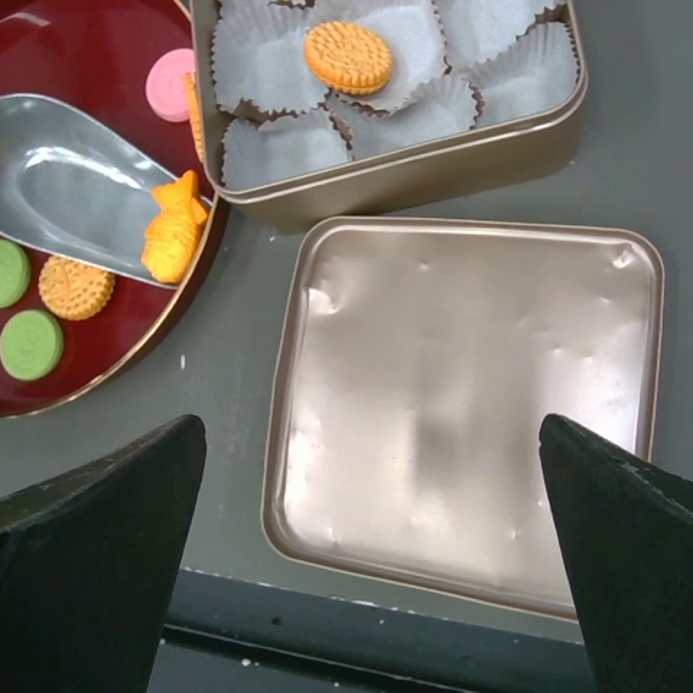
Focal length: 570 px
I need to center on the round orange cookie at (75, 286). Shift left or right?
1. left
2. right
1
I need to center on the pink cookie at (173, 84). Shift left or right?
1. left
2. right
1
I need to center on the orange fish-shaped cookie at (173, 223). Shift left or right?
1. right
2. left
2
What advance is still needed to bring the fingertips level with the orange fish-shaped cookie at (173, 223)?
1. 25 millimetres
2. 180 millimetres
3. 93 millimetres
4. 48 millimetres
2
What's the approach-axis offset to the pink cookie at (173, 84) from the fingertips?
1. 26 millimetres
2. 57 millimetres
3. 269 millimetres
4. 124 millimetres
3
Tell me the along-axis distance from the gripper's tips to the round orange cookie at (75, 286).
1. 105 millimetres
2. 279 millimetres
3. 64 millimetres
4. 171 millimetres
4
